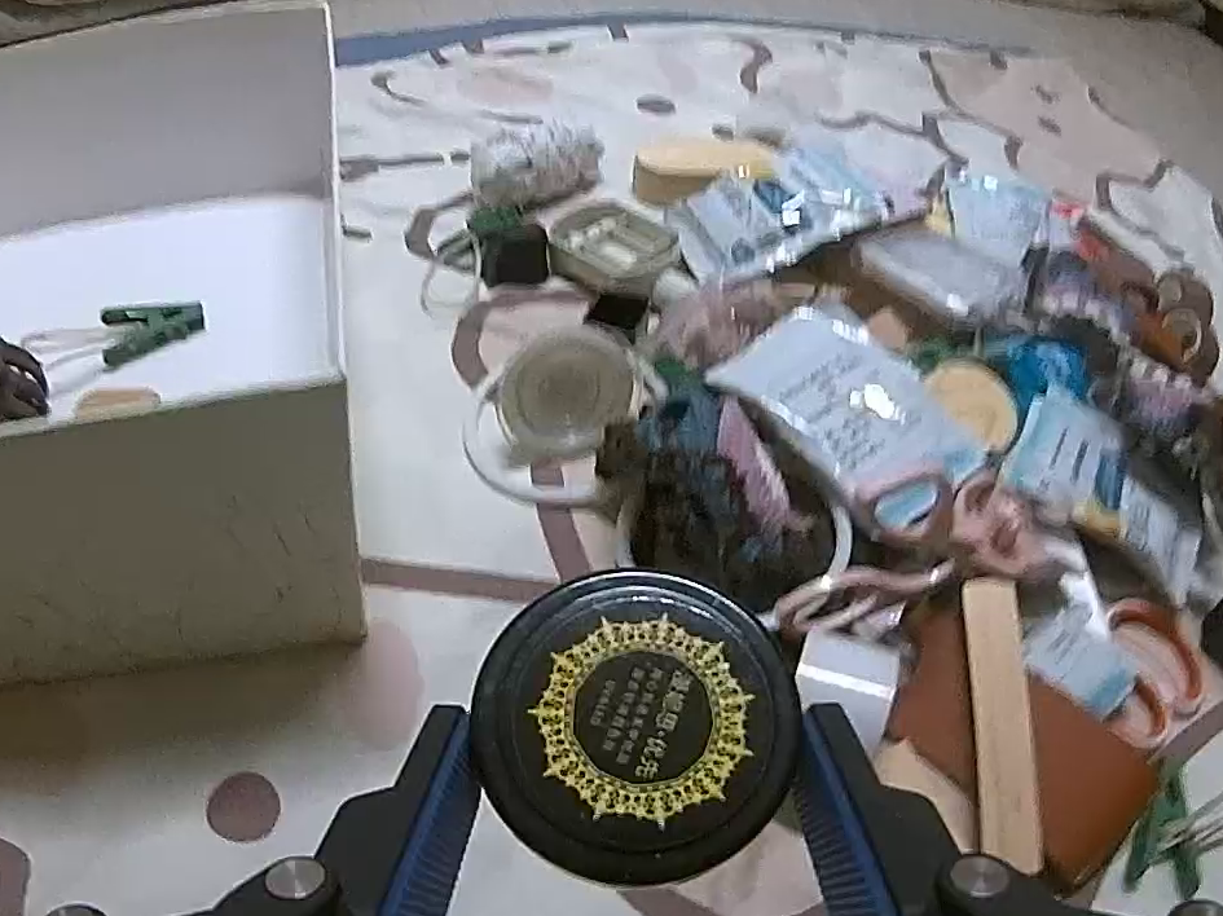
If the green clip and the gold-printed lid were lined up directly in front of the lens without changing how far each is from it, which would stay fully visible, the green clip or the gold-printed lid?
The gold-printed lid

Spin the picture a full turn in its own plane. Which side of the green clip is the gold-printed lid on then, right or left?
Right

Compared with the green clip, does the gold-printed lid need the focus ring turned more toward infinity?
No

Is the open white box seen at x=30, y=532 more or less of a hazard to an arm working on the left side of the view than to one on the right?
More

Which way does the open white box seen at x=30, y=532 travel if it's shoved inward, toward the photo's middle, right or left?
Right

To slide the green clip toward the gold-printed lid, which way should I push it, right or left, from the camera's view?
Right

